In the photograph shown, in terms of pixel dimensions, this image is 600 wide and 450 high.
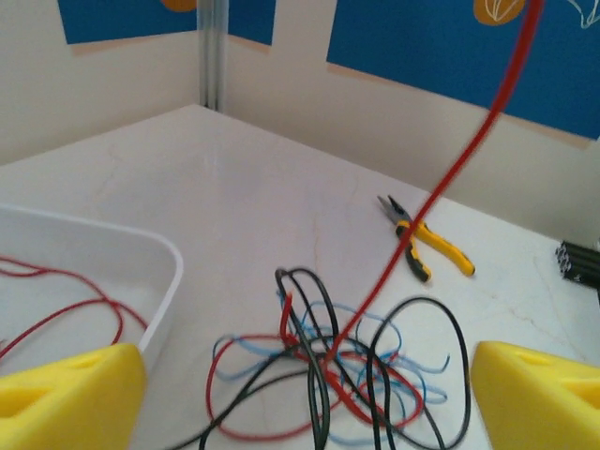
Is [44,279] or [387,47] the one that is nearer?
[44,279]

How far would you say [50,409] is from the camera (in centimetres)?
6.2

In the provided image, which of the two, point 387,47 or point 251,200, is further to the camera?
point 387,47

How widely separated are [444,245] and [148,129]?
48.7cm

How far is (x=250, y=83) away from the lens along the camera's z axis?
2.348 feet

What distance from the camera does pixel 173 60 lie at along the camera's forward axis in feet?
2.14

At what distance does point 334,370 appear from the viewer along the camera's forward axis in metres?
0.30

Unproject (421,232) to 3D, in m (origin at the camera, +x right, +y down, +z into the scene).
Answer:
(0.150, 0.009, 0.457)

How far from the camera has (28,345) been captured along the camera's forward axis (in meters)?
0.28

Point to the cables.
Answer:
[355, 376]

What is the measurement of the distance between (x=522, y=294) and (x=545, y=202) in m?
0.23

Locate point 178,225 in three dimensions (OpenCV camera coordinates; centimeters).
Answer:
(-14.0, 0.1, 42.2)

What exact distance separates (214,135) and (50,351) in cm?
42.7

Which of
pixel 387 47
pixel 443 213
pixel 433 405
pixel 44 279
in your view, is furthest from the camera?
pixel 387 47

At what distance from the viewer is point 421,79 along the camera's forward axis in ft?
1.86

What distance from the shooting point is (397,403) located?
0.29m

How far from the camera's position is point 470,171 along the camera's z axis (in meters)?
0.59

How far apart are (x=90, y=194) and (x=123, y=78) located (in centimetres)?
23.9
